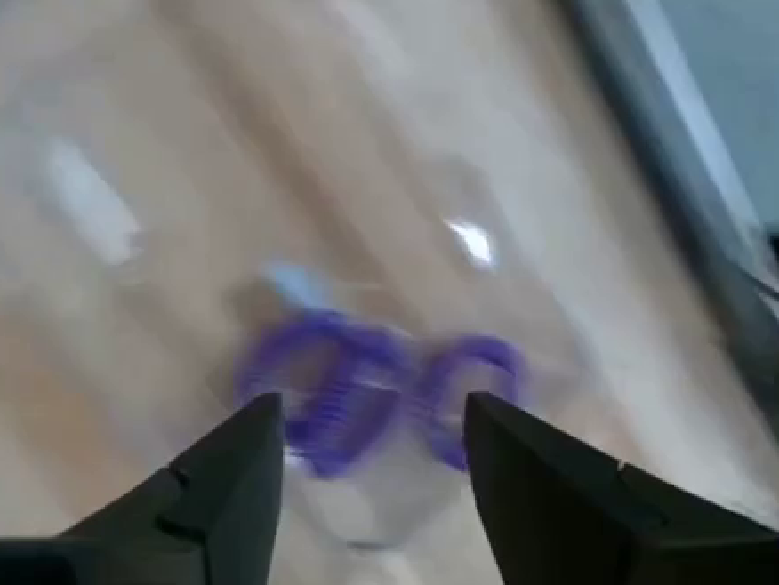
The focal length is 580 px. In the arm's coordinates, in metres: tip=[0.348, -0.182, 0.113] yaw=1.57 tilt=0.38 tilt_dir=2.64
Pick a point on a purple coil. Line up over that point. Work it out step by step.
Purple coil: pixel (482, 349)
Where the gripper would land: (294, 353)
Error right in the image ≈ 0.084 m
Error up in the image ≈ 0.001 m
Image right, in the arm's axes = (cos(yaw), sin(yaw)) = (cos(1.57), sin(1.57)) = (0.001, 1.000)
Image up, in the arm's axes = (-sin(yaw), cos(yaw)) = (-1.000, 0.001)
Move = error right × image right + error up × image up = 0.084 × (0.001, 1.000) + 0.001 × (-1.000, 0.001) = (-0.001, 0.084) m
New position = tip + move = (0.348, -0.182) + (-0.001, 0.084) = (0.347, -0.098) m
Length of the move = √((-0.001)² + 0.084²) = 0.084 m
Lined up already (within 0.02 m)? 0.084 ≥ 0.02, so no
